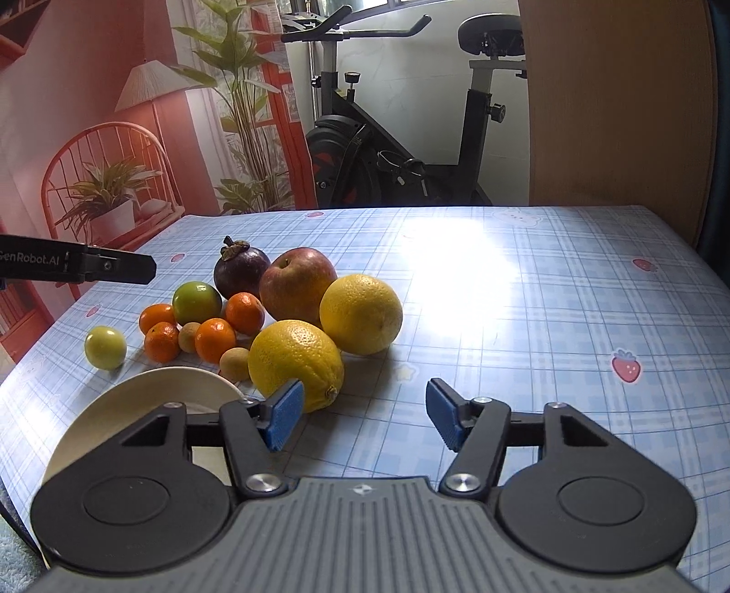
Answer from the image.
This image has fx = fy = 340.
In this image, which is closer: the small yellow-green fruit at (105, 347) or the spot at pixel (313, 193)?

The small yellow-green fruit at (105, 347).

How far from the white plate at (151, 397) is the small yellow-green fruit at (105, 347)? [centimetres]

9.6 cm.

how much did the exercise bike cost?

i can't tell what the exercise bike cost from a photo.

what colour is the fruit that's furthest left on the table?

it's a pale yellowish green.

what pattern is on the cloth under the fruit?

a plaid check with little strawberries

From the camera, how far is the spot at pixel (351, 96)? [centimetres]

106.7 cm.

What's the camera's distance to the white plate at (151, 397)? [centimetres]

22.5 cm.

